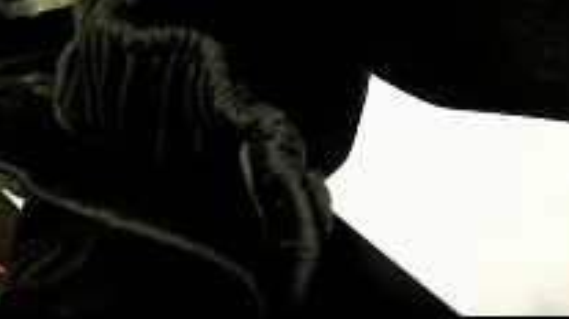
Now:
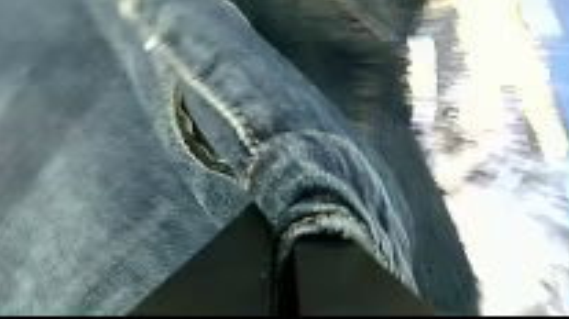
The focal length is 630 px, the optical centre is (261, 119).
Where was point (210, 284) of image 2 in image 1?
on the gripper
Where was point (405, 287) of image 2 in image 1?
on the gripper
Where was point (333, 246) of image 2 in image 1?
on the gripper
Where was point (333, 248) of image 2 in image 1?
on the gripper
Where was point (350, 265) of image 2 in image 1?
on the gripper
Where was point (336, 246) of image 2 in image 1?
on the gripper
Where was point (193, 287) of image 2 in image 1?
on the gripper
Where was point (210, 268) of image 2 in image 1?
on the gripper
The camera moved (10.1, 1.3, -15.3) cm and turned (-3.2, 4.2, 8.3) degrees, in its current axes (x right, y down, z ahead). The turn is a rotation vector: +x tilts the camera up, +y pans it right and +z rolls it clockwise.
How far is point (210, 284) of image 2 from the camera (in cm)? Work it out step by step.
Same point in image 1: it moves with the camera, so can't triangulate
Depth: about 12.9 cm
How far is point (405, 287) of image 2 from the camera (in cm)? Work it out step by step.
Same point in image 1: it moves with the camera, so can't triangulate
Depth: about 13.0 cm
